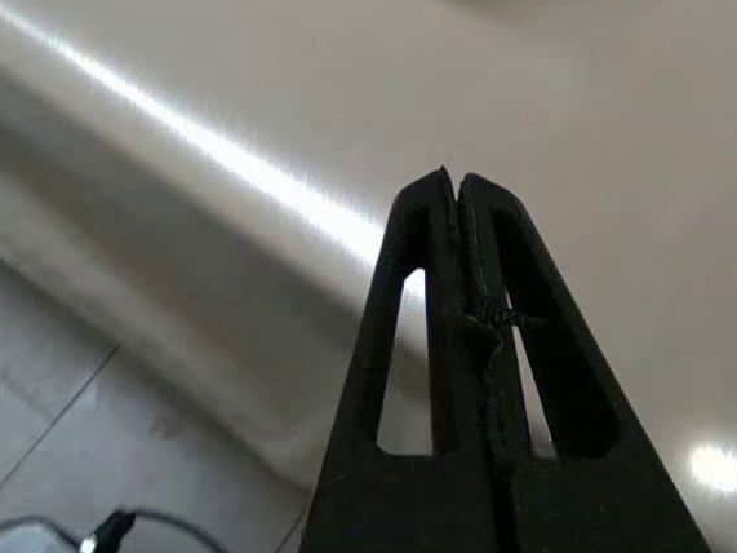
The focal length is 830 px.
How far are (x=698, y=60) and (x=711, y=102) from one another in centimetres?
1.1

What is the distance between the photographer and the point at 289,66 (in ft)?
0.619

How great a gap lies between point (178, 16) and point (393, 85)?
54 mm

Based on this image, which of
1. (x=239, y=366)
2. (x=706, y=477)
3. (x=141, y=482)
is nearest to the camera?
(x=706, y=477)

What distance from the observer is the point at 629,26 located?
0.186 meters

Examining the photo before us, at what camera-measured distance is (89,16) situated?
194mm

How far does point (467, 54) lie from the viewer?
188mm

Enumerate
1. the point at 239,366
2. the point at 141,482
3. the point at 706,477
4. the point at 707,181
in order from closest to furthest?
the point at 706,477
the point at 707,181
the point at 239,366
the point at 141,482

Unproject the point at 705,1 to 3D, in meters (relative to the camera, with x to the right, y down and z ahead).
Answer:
(0.077, -0.063, 0.186)

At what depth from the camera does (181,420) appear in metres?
1.143

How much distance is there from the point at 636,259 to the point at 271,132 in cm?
8.0

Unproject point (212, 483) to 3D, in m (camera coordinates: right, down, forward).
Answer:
(-0.205, 0.271, 1.112)

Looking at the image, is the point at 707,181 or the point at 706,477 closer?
the point at 706,477

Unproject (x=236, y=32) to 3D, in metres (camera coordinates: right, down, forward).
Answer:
(-0.031, -0.057, 0.193)

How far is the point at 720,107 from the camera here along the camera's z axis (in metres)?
0.176

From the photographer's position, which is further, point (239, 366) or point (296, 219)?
point (239, 366)

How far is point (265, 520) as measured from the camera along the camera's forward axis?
3.579ft

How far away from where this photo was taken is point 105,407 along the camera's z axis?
1.157m

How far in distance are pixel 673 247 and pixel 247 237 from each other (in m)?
0.085

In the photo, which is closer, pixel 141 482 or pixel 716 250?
pixel 716 250

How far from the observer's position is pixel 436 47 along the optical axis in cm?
19.0

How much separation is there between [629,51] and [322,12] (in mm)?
71
